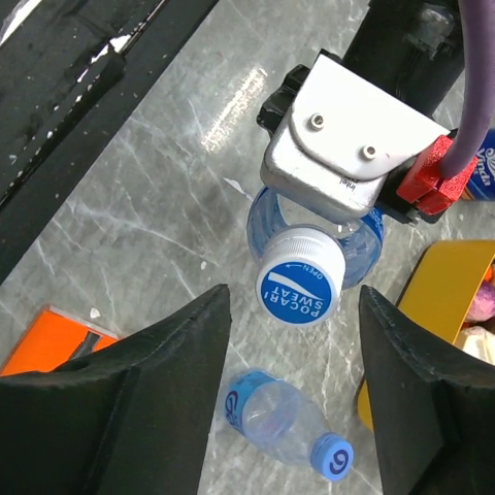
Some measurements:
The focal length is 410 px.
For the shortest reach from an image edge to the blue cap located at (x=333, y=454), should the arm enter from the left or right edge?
right

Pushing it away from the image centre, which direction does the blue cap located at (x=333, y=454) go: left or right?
right

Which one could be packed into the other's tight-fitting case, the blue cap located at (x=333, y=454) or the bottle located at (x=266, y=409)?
the blue cap

